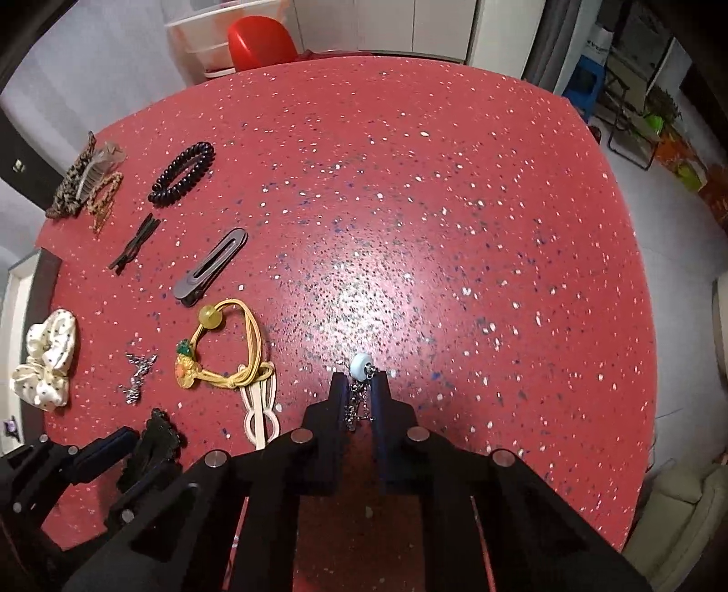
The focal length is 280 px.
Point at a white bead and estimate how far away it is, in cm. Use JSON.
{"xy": [360, 360], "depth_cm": 13.3}
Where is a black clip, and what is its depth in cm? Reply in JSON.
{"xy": [188, 290], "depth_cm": 14.1}
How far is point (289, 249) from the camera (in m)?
0.153
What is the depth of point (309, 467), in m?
0.069
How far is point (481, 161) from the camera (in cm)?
16.5
